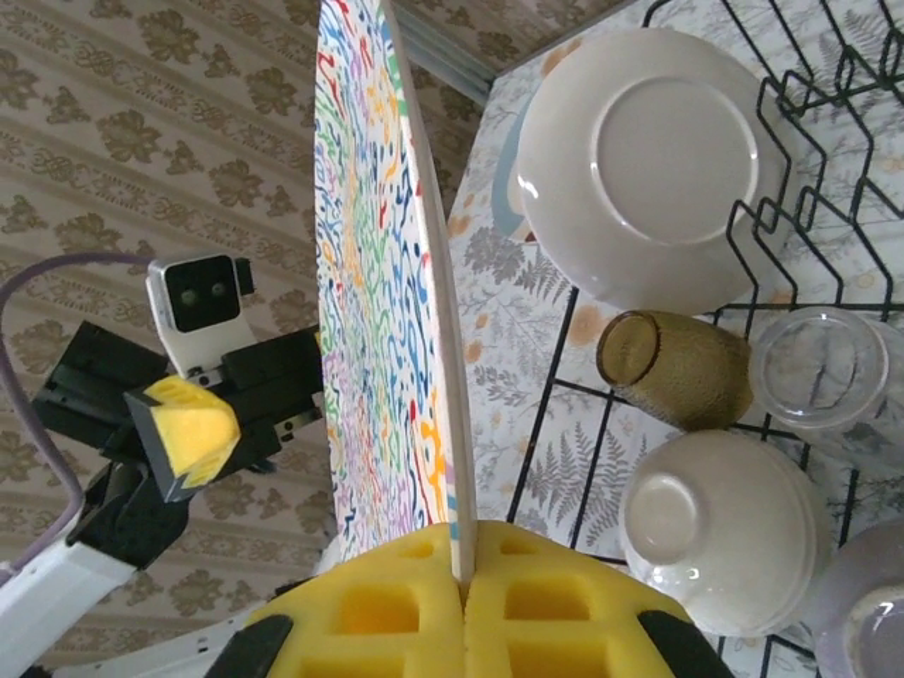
Of left or right, which half of the picture lacks the amber-brown cup at pixel (675, 366)? -> left
Does the white plate at pixel (644, 140) fall inside the left half of the frame? -> no
